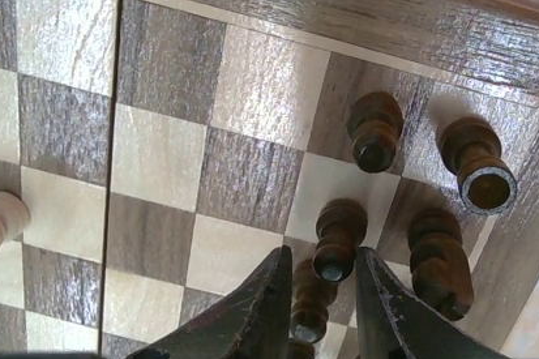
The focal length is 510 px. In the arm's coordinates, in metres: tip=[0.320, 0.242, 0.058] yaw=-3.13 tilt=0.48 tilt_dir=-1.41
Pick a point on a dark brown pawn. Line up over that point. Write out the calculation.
Dark brown pawn: at (341, 225)
Going straight down, the gripper lands at: (323, 260)
Offset right in the picture ≈ 0.004 m
Offset up in the picture ≈ 0.008 m
Picture right, in the arm's axes = (cos(yaw), sin(yaw)) = (cos(-3.13), sin(-3.13)) = (-1.000, -0.012)
Picture up, in the arm's axes = (-sin(yaw), cos(yaw)) = (0.012, -1.000)
Move = offset right · picture right + offset up · picture up = 0.004 · (-1.000, -0.012) + 0.008 · (0.012, -1.000) = (-0.004, -0.008) m
Goal = tip + move = (0.320, 0.242) + (-0.004, -0.008) = (0.316, 0.234) m
Length of the move = √((-0.004)² + (-0.008)²) = 0.009 m
Lined up to begin with (within 0.02 m)? 0.009 < 0.02, so yes
